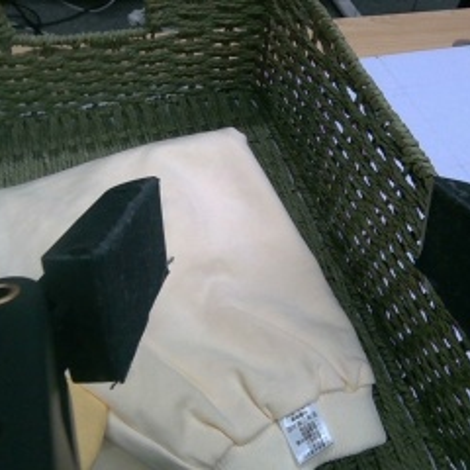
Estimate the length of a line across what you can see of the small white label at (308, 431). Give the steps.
Real size ≈ 1.8 cm
Opposite edges: (288, 442), (323, 425)
Size in the image = √((323 - 288)² + (442 - 425)²) = 39 px
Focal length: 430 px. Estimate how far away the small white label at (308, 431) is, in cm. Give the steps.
Distance from the camera = focal length · real size / size in the image = 430 · 1.8 / 39 = 19.8 cm
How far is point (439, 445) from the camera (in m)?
0.23
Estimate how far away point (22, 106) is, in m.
0.30
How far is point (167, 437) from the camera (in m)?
0.17
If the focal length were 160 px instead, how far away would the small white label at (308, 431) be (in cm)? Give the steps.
Distance from the camera = focal length · real size / size in the image = 160 · 1.8 / 39 = 7.4 cm
